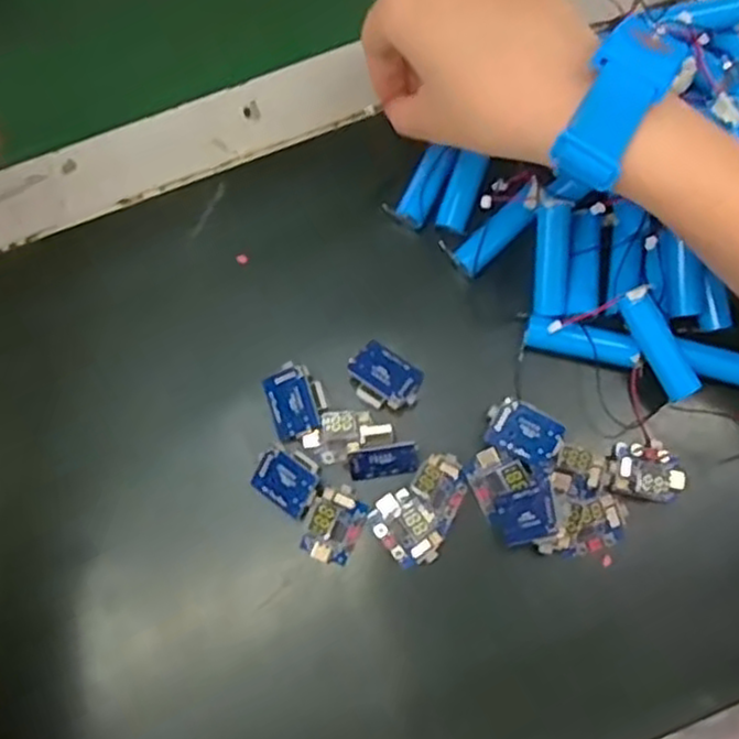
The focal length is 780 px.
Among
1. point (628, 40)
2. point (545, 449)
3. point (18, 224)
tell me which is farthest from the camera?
point (18, 224)

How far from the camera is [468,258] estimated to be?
1.168 feet

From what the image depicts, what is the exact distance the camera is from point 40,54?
0.545 m

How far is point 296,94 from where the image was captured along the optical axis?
389 mm

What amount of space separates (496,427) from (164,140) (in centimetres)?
21.2

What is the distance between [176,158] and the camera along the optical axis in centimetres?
38.6

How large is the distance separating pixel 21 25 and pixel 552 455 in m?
0.454

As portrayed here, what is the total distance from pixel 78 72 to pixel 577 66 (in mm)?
412

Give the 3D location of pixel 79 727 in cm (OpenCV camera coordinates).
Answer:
(-13.9, 17.3, 37.4)

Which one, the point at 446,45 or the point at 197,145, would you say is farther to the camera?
the point at 197,145

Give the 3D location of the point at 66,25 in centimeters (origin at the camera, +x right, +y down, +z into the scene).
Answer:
(-20.8, -23.6, 55.3)

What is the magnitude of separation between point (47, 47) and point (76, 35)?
23 mm

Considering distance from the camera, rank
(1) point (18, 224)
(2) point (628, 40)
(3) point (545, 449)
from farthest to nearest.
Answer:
(1) point (18, 224), (3) point (545, 449), (2) point (628, 40)

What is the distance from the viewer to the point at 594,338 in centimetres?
34.6

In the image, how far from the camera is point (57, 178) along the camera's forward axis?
386 millimetres

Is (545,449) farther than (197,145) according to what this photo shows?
No

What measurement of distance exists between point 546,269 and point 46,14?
40.4 centimetres

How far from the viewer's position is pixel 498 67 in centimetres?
28.3

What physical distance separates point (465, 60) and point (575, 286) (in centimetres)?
11.3

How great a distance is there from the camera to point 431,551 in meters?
0.331

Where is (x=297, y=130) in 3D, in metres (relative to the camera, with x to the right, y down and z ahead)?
(-0.034, -0.116, 0.386)

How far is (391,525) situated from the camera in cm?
33.8
